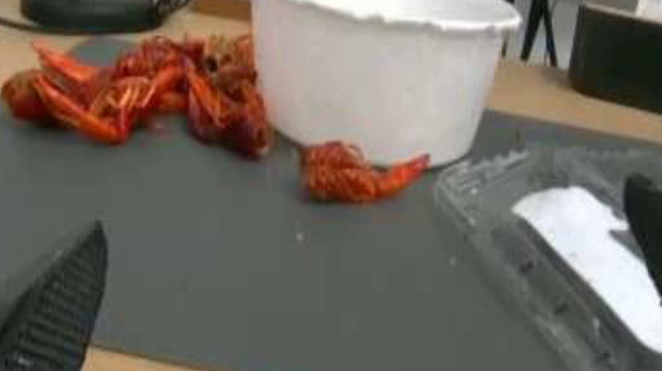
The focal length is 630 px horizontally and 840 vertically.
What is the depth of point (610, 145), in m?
0.590
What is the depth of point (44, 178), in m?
0.380
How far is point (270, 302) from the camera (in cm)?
31.3
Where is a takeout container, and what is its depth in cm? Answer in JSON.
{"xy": [375, 54], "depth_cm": 42.2}
